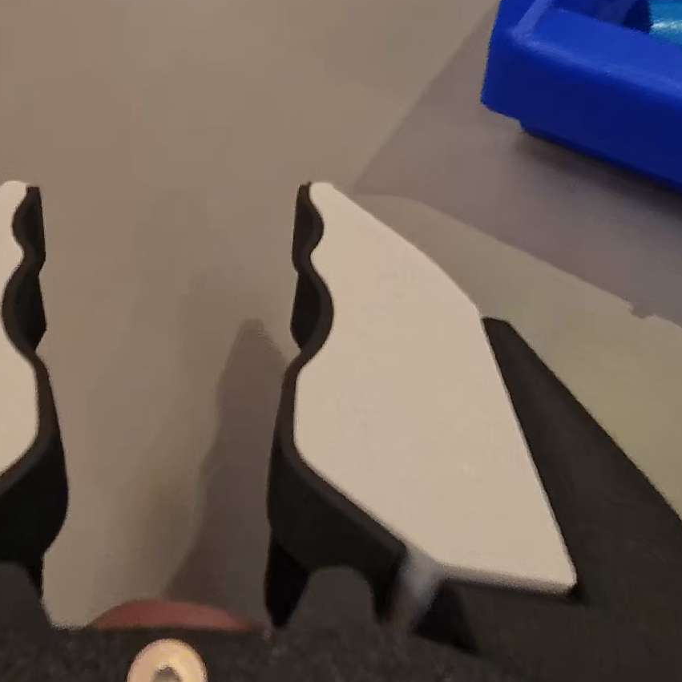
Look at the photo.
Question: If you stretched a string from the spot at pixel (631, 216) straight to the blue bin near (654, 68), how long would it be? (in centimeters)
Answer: 5.3 cm

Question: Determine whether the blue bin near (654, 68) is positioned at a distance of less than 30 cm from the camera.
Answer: yes

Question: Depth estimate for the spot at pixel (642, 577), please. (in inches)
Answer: 2.9 in

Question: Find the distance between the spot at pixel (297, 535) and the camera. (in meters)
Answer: 0.080 m

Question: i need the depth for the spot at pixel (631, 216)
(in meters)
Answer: 0.198 m

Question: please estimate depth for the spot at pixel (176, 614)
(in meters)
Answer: 0.157 m

